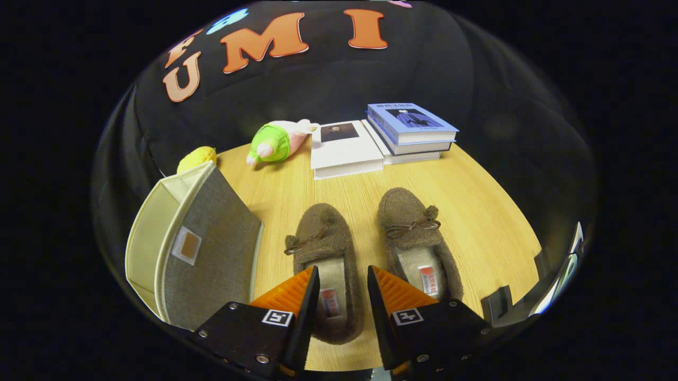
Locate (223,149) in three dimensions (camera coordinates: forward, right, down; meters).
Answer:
(0.657, -0.575, -0.264)

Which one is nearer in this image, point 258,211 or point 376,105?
point 258,211

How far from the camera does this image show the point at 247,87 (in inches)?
18.37

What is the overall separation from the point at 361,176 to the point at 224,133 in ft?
2.221

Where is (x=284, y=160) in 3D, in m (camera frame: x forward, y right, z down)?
(0.464, -0.170, -0.121)

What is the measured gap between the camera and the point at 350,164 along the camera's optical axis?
36.6cm

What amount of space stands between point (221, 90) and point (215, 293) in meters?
0.791

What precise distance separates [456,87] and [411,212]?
0.834 m

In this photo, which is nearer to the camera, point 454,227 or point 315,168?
point 454,227

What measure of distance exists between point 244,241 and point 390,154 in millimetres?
357

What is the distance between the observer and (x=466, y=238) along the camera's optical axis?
0.763 feet

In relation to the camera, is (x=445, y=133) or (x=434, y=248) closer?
(x=434, y=248)

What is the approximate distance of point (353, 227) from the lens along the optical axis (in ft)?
0.919

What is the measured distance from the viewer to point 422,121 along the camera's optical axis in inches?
13.86

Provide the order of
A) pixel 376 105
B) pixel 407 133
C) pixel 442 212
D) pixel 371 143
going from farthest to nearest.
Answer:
1. pixel 376 105
2. pixel 371 143
3. pixel 407 133
4. pixel 442 212

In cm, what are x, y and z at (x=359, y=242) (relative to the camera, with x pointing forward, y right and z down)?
(25.7, 2.4, 7.8)

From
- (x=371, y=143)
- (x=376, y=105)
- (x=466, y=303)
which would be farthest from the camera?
(x=376, y=105)

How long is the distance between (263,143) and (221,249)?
0.286 metres

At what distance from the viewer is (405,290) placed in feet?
0.315

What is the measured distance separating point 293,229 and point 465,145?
3.105 feet

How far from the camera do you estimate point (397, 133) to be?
0.315 metres

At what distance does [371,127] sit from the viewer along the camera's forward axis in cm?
49.5

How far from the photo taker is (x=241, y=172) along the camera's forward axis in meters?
0.448
